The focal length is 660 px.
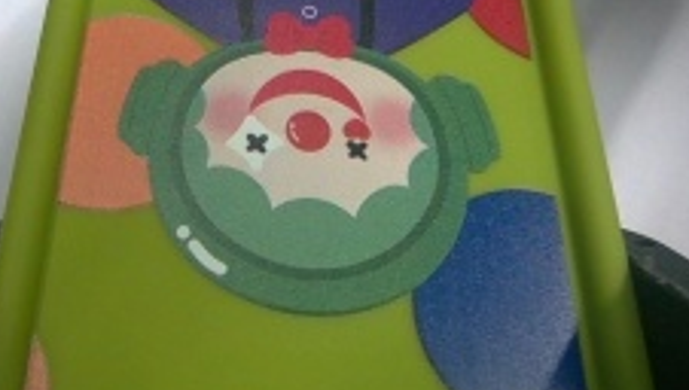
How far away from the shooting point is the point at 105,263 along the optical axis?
0.069 metres

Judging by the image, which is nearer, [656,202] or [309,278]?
[309,278]

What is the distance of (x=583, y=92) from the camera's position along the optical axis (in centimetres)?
8.6

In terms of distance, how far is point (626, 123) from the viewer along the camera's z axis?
20.5 cm

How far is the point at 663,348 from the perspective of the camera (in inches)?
2.95

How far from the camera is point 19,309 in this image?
0.065 meters

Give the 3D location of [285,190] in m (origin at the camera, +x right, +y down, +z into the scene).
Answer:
(-0.007, -0.001, 0.076)

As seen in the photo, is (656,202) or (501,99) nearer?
(501,99)

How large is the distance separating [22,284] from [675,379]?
69mm

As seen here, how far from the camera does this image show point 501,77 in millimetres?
87

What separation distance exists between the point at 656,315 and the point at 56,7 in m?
0.079

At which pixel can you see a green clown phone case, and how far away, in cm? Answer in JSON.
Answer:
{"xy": [306, 226], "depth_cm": 7.4}

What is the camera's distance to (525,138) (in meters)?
0.084

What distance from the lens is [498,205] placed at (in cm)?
8.0

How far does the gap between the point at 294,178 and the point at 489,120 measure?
25 mm

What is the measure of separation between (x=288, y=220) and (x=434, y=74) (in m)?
0.027

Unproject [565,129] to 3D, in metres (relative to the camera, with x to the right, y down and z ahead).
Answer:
(0.026, -0.008, 0.084)
